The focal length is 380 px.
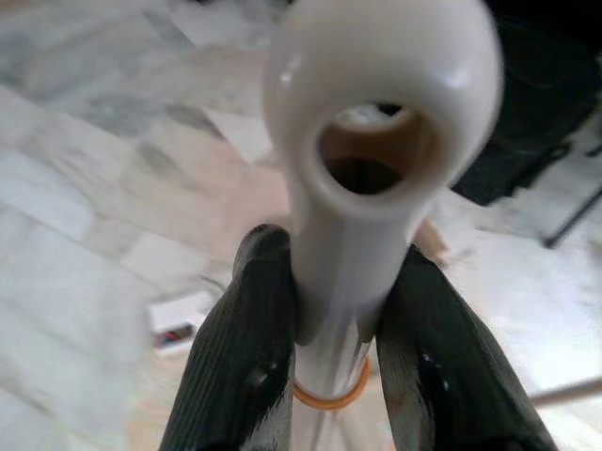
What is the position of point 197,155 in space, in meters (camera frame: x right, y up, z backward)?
(-0.275, 0.179, -0.978)

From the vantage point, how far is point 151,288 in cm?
83.3

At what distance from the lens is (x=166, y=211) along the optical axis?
892 millimetres

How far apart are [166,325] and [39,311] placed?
28.3 centimetres

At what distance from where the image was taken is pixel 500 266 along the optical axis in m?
0.943

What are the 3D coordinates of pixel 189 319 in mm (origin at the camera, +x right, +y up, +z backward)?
(-239, -196, -793)

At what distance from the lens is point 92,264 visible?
2.778 ft

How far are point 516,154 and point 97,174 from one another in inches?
38.14

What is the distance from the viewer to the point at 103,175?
0.915 metres

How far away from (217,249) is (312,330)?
810mm

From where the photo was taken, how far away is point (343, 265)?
0.065m

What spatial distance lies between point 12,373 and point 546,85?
1.354 metres

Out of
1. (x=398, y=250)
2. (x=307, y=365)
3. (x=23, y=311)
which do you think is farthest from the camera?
(x=23, y=311)

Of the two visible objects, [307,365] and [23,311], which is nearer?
[307,365]

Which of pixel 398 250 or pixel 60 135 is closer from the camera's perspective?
pixel 398 250

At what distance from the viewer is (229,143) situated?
1.014 metres

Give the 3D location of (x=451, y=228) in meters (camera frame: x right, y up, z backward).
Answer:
(0.375, -0.008, -0.971)

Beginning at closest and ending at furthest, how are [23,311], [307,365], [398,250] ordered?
[398,250]
[307,365]
[23,311]

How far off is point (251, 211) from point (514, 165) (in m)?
0.621

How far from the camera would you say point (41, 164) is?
0.916 meters

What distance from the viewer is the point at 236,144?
101.6cm

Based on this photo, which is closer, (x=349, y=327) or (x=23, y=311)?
(x=349, y=327)

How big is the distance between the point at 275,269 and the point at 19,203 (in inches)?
40.80
